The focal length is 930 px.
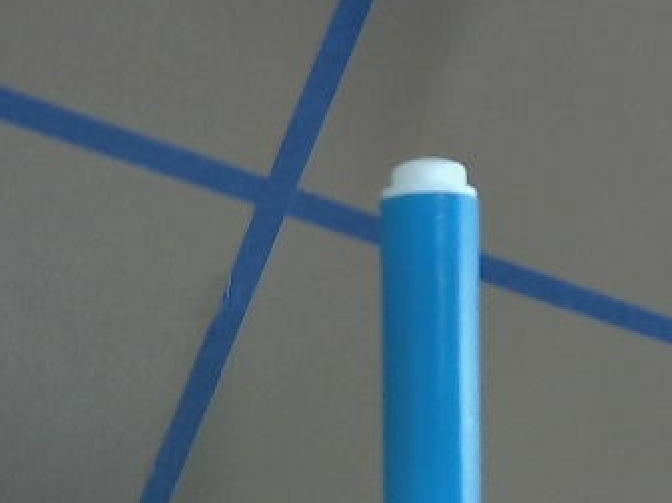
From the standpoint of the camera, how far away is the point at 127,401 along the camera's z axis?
31.5 cm

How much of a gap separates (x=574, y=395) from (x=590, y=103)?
0.111 metres

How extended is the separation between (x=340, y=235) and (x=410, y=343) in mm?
188

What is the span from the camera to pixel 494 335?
1.094ft

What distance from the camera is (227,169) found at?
29.5cm

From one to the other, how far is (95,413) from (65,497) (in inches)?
1.37

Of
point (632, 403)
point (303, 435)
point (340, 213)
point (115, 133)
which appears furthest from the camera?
point (632, 403)

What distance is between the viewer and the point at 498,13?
0.967 ft

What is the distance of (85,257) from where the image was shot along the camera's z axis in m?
0.295

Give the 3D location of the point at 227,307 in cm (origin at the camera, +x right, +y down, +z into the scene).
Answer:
(-3.6, 1.9, 31.0)

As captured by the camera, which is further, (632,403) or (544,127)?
(632,403)

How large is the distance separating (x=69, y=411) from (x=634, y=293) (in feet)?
0.674

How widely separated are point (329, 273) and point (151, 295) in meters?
0.060

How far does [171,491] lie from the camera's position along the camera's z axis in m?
0.329

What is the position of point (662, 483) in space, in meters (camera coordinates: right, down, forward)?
(0.133, 0.095, 0.371)

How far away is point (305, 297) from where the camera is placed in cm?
31.4

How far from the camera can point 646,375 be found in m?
0.352

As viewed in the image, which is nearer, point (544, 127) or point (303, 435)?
point (544, 127)

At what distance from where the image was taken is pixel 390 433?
125 millimetres

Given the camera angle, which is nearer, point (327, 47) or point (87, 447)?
point (327, 47)

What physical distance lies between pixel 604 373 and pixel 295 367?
11.9 cm

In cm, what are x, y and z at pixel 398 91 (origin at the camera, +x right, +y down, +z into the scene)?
(2.0, -5.1, 29.7)

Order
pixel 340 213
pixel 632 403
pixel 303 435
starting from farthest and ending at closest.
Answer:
1. pixel 632 403
2. pixel 303 435
3. pixel 340 213
